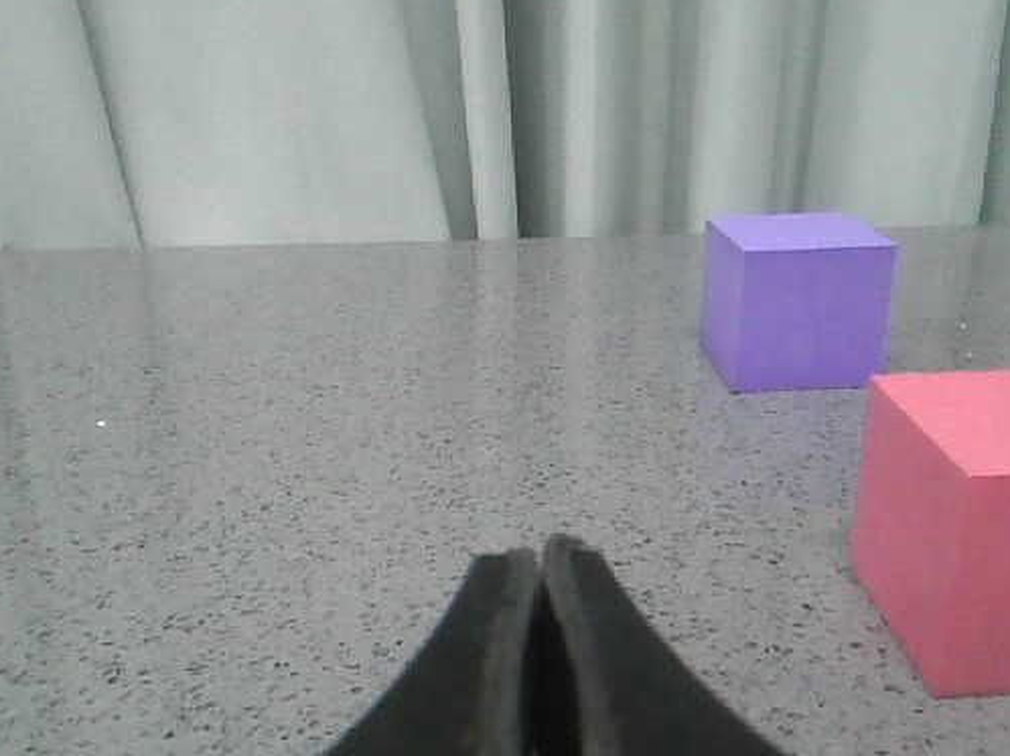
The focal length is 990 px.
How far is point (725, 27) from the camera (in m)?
0.605
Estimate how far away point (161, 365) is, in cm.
44.3
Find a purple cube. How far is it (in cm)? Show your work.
Location: (798, 280)
Edges: (702, 301), (889, 301)
Size in pixels = 889 - 702 = 187 px
Physical size ≈ 7.9 cm
Depth = focal length * physical size / size in pixels = 990 * 7.9 / 187 = 41.8 cm
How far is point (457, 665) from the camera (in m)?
0.088
